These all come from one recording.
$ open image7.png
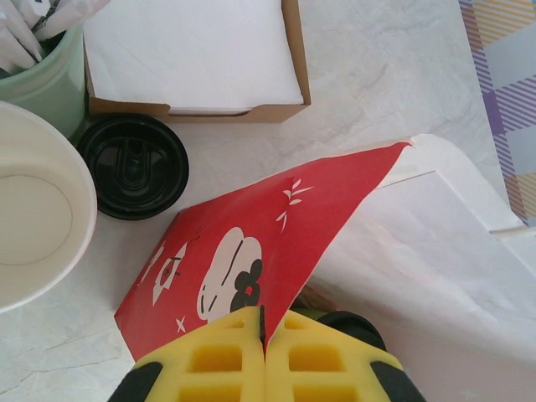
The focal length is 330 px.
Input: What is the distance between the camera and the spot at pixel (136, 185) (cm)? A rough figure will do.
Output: 29 cm
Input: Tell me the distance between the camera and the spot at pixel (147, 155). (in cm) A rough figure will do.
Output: 29 cm
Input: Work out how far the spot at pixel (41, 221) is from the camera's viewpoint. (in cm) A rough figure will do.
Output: 23 cm
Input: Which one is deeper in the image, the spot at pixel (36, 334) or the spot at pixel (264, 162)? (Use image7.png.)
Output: The spot at pixel (264, 162)
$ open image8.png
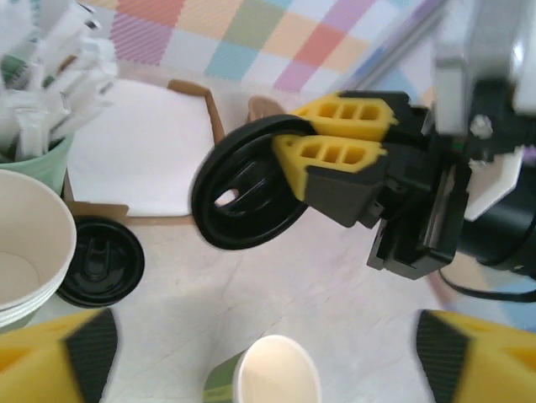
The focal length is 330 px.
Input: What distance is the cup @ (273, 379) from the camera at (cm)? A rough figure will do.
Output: 36 cm
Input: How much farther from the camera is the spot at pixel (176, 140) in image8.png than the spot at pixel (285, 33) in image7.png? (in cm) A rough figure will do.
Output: 10 cm
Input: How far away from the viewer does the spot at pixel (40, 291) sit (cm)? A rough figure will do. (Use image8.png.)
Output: 19 cm
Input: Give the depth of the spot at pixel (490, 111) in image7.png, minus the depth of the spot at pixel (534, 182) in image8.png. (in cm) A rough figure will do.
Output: 51 cm
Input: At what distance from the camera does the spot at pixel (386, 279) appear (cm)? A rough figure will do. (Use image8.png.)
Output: 63 cm
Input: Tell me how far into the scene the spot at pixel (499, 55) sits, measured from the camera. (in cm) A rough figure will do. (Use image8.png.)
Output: 9 cm
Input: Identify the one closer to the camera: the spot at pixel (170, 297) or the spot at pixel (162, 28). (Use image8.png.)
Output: The spot at pixel (170, 297)
